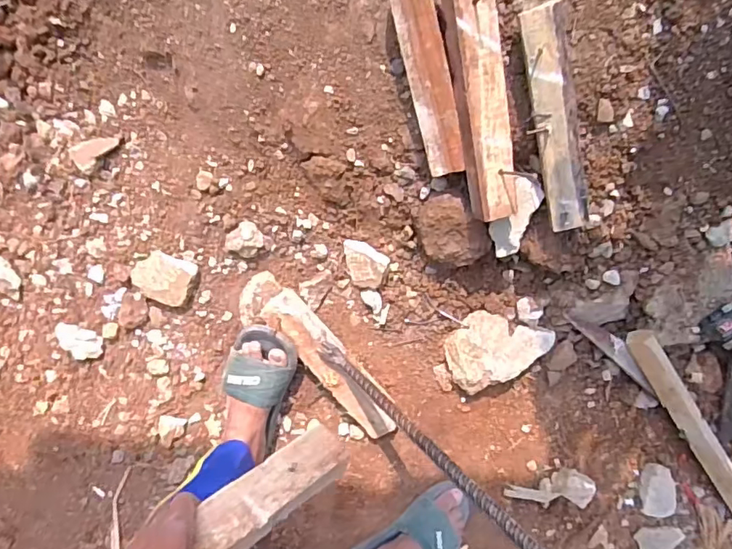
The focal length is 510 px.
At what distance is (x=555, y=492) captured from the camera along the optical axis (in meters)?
0.995

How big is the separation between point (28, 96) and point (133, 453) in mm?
636

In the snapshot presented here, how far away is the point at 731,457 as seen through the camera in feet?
3.222

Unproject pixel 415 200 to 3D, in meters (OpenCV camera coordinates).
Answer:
(0.078, -0.116, 0.799)

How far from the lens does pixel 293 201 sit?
2.758 ft

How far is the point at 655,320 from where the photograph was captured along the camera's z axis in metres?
0.895

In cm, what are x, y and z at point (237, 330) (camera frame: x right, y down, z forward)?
(-22.3, 9.6, 90.6)

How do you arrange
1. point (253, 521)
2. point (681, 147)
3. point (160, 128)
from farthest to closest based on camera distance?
point (160, 128) → point (681, 147) → point (253, 521)

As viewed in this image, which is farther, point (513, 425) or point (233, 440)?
point (513, 425)

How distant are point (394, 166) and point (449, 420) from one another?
0.470 metres

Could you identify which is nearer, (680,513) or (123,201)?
(123,201)

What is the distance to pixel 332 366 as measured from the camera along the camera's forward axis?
840 mm

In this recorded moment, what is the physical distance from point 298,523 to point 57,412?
0.477 m

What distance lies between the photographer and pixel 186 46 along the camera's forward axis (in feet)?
2.527

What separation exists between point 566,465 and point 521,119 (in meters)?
0.692

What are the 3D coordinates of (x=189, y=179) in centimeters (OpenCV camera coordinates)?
(-28.5, -15.6, 84.7)

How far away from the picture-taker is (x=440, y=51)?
2.204ft

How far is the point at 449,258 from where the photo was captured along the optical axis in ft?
2.705

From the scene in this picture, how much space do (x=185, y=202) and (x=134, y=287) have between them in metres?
0.175

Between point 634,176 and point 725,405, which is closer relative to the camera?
point 634,176

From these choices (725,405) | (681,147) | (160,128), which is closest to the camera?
(681,147)

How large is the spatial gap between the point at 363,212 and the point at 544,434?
56.3cm

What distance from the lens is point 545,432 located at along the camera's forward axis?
98.7cm
